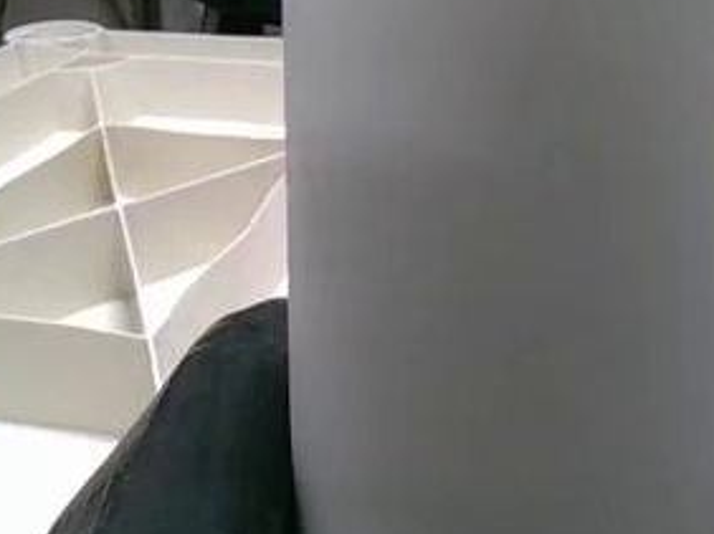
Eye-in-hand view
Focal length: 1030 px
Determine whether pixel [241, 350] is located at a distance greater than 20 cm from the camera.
No
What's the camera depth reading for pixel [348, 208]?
Pixel [348, 208] is at a depth of 6.1 cm.
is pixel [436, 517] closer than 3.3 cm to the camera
No
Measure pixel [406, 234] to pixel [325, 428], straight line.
Between pixel [406, 234] and pixel [325, 428], the distance is 1.5 cm.
